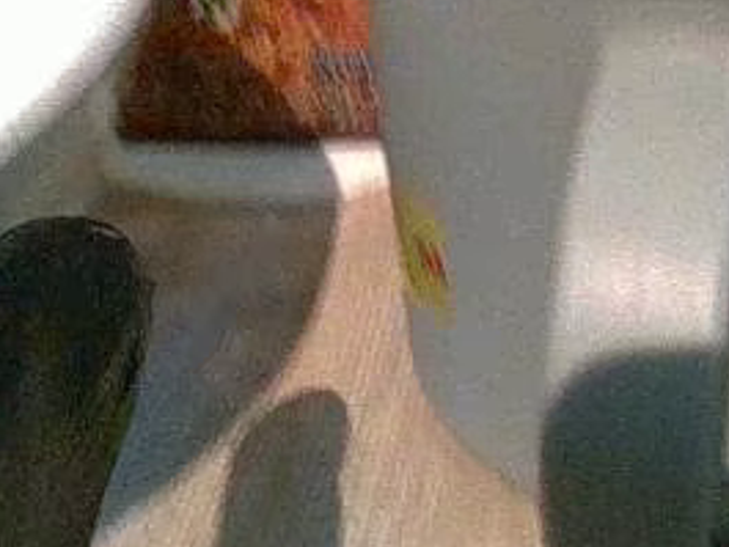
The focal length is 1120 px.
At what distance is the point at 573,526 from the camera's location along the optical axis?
8.3 centimetres

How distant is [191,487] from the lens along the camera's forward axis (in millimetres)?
146

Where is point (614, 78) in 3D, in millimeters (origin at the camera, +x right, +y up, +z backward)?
(19, 15, -84)

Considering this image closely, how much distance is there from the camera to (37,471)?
7.6cm

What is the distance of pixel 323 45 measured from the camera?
198mm

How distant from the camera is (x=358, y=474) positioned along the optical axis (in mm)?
144

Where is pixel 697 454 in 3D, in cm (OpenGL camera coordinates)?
(2.3, -1.3, -7.8)

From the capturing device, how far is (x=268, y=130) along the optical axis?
21.3 cm

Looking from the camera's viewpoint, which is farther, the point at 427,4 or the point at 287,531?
the point at 287,531

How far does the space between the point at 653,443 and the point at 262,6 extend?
0.454ft

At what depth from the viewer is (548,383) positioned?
0.251 feet

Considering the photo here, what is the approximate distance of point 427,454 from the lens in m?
0.145

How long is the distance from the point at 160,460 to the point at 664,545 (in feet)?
0.275

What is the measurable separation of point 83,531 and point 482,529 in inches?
2.40

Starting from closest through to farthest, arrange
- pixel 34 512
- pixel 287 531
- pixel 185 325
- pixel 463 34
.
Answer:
pixel 34 512 → pixel 463 34 → pixel 287 531 → pixel 185 325

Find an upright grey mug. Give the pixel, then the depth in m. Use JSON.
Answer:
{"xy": [719, 89], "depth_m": 0.082}

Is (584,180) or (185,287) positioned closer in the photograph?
(584,180)
